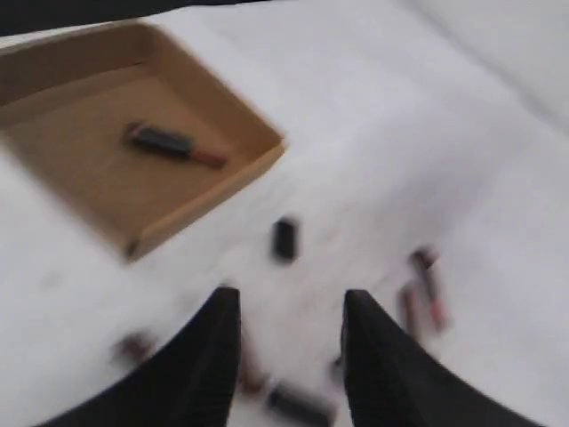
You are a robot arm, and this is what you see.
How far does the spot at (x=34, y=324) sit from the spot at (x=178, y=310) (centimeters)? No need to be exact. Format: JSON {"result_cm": 7}
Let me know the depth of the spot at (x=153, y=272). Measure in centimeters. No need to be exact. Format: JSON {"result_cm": 25}
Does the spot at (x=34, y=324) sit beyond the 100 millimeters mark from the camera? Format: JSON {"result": true}
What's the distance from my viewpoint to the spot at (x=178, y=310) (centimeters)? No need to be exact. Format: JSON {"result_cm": 24}
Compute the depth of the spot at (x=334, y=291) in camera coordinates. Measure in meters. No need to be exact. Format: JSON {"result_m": 0.28}
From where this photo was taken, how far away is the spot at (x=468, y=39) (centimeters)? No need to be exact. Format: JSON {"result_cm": 53}
